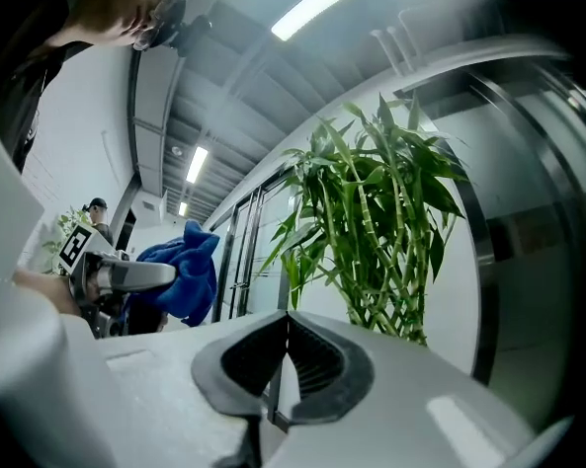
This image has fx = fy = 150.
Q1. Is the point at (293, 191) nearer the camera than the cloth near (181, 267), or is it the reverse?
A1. cloth near (181, 267)

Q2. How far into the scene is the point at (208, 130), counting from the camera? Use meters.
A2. 2.0

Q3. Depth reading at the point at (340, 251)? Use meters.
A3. 0.3

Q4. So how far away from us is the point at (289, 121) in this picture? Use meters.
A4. 1.9

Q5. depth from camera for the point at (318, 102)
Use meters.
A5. 1.6

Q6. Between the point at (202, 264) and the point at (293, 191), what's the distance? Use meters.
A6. 1.4

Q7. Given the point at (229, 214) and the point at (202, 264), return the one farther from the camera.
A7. point at (229, 214)

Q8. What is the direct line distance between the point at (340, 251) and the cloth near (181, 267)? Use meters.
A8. 0.3

